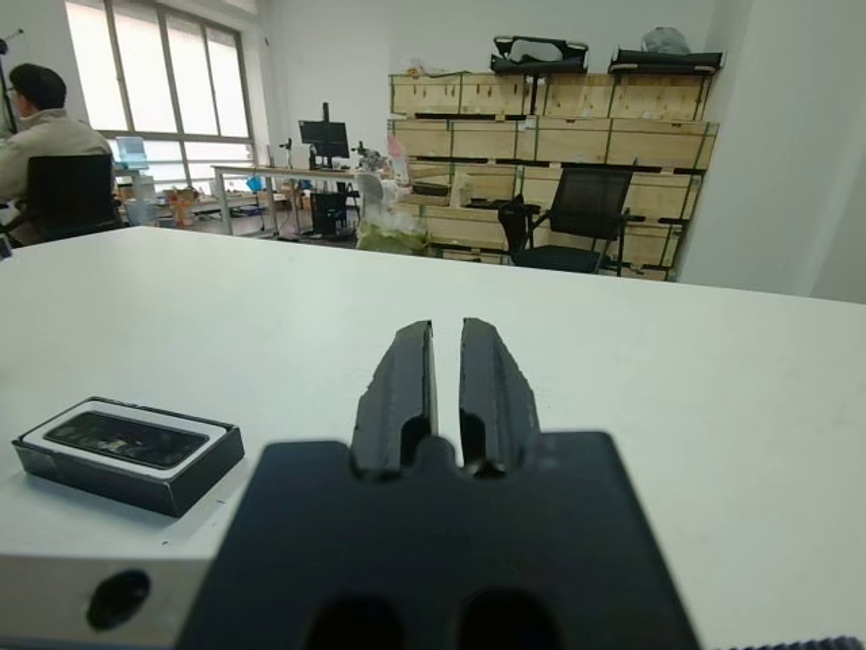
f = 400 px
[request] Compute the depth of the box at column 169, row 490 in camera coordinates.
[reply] 7.3 inches
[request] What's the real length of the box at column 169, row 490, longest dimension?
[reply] 4.4 inches
